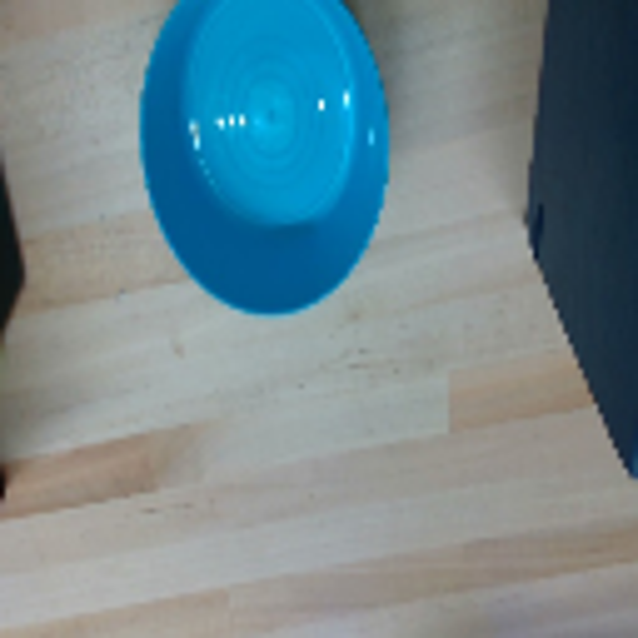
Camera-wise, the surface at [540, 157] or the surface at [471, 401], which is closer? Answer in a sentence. It looks like the surface at [540, 157] is nearer.
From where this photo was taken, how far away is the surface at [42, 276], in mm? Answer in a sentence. It's about 349 mm away.
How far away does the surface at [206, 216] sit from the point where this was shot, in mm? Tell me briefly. About 335 mm from the camera.
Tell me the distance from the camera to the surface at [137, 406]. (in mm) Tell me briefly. 380 mm.
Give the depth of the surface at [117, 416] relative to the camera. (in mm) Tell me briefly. 382 mm or so.
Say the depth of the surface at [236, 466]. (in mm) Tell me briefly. Maybe 398 mm.
